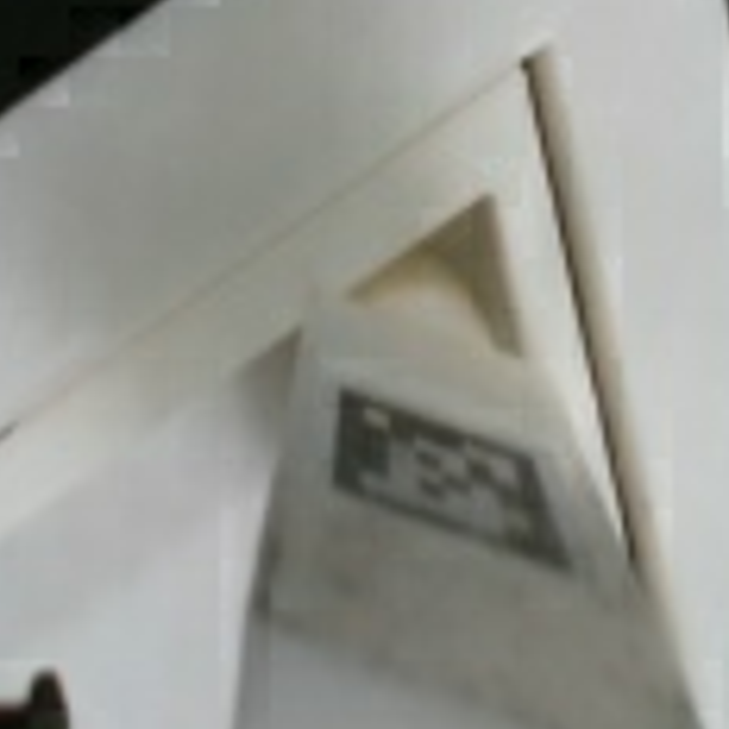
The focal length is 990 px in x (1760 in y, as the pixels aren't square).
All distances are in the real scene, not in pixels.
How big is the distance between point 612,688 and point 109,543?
0.099m

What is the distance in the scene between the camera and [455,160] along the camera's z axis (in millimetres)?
118

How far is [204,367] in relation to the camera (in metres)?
0.122

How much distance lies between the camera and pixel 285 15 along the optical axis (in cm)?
11.6

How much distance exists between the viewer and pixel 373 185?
0.389ft

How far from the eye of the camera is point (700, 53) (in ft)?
0.381

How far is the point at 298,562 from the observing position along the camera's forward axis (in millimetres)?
66

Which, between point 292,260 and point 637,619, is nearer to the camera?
point 637,619

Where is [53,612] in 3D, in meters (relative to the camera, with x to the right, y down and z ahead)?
(-0.046, 0.021, 0.151)

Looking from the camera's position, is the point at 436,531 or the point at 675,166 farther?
the point at 675,166

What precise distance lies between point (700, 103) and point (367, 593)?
0.070m

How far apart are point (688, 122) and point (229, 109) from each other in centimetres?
5.5

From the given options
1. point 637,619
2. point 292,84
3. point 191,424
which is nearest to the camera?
point 637,619

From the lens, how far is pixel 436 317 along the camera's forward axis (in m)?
0.131

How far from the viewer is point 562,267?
0.119 m

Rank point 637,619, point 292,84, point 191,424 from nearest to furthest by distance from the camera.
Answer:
point 637,619 < point 292,84 < point 191,424

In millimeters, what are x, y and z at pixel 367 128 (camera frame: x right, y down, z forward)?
(0, -16, 118)

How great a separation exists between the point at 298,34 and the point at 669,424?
53 millimetres

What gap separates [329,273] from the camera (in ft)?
0.394

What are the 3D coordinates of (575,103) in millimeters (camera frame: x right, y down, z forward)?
(25, -18, 117)

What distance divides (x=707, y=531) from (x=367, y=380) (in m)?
0.049

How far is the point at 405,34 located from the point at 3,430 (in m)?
0.056

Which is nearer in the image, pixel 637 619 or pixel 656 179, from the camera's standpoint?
pixel 637 619
